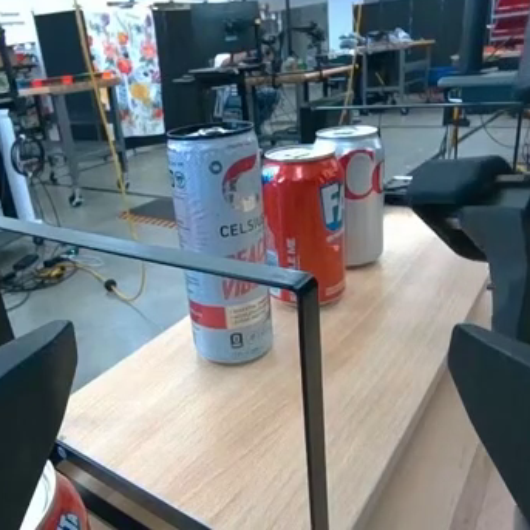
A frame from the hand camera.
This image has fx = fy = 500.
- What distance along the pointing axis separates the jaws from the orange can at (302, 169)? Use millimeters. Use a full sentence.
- Moving straight along its axis, the tool tip reaches the level of the orange can at (302, 169) after 281 millimeters.
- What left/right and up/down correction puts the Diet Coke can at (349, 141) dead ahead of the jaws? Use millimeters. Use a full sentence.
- The lateral and vertical move bringing the gripper in line with the Diet Coke can at (349, 141) is 103 millimeters right and 1 millimeter up.
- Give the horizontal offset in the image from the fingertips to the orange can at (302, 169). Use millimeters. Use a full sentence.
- I need to move sideways to line up with the orange can at (302, 169), and the move is 51 millimeters right.
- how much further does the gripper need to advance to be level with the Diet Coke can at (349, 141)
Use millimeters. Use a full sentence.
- The fingertips would come level with the Diet Coke can at (349, 141) after a forward move of 348 millimeters.
